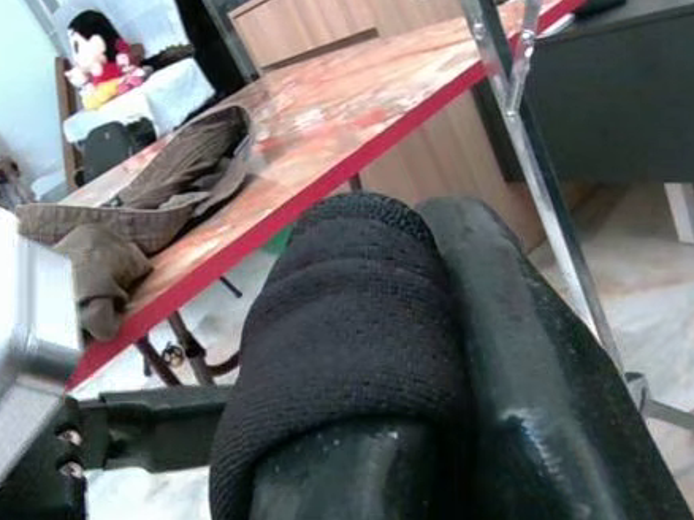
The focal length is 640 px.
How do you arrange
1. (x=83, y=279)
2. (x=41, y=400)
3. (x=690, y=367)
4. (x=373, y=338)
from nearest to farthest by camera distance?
(x=373, y=338) < (x=41, y=400) < (x=83, y=279) < (x=690, y=367)

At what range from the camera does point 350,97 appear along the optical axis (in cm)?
85.5

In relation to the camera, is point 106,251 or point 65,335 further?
point 106,251

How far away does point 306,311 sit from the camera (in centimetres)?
6.7

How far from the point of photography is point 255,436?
64 millimetres

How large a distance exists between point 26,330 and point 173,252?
1.791ft

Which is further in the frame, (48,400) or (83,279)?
(83,279)

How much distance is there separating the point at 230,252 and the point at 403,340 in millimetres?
543

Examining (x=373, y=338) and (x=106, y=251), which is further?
(x=106, y=251)

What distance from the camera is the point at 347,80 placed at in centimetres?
91.7

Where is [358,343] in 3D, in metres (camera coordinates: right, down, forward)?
(0.001, 0.008, 0.062)

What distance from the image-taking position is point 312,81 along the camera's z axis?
39.65 inches

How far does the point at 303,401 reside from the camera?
0.062m

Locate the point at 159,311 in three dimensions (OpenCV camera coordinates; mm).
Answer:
(-164, 44, 552)

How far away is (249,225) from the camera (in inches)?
24.02

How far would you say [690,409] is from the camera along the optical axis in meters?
1.030

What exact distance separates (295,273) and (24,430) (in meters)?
0.065

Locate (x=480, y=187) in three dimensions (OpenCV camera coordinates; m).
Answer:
(0.294, -0.163, 1.420)

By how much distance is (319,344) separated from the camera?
0.063 m

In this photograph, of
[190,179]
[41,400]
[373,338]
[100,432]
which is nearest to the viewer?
[373,338]

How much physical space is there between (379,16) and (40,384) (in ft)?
4.070

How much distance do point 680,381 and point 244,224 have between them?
0.844 metres
